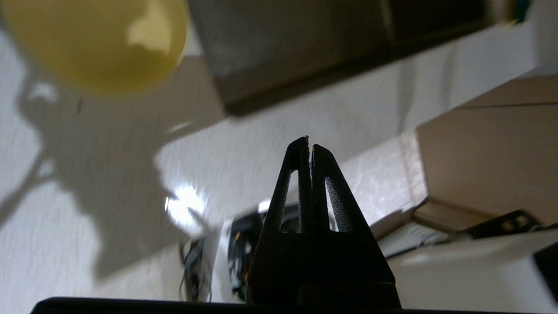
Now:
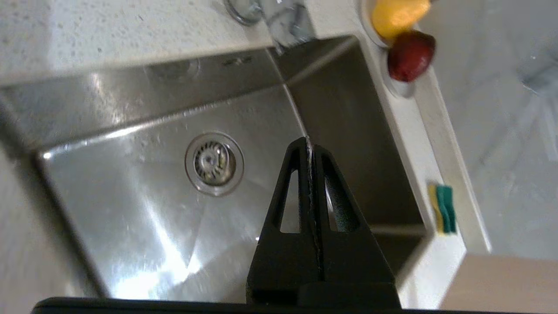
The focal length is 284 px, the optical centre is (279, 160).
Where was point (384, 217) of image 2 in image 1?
[418, 29]
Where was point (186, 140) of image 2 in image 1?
out of view
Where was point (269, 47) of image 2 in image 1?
out of view
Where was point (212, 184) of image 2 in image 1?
out of view
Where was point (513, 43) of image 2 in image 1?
out of view
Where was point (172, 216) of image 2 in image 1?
out of view
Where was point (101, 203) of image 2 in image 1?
out of view
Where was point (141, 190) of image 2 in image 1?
out of view
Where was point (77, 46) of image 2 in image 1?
out of view
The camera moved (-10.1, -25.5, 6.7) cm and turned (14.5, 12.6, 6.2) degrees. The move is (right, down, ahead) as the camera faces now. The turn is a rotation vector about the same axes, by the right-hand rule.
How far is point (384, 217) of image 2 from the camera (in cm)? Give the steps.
Match in image 1: (418, 29)
Lens distortion: small
Corrected for the turn = (418, 29) rotated by (-14.5, -12.6, -6.2) degrees = (331, 106)
Shift in y = 106 - 217 = -111 px
Pixels from centre = 106 - 160 = -54 px
Depth = (focal length · move down - pixels from centre · move ahead) / shift = (284 · (-25.5) - (-54) · 6.7) / (-111) = (-7242 - (-361.8)) / (-111) = -6880.2 / (-111) = 62.0 cm
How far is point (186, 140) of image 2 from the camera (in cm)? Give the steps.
Match in image 1: out of view, so can't triangulate
Depth by eye ≈ 49.5 cm
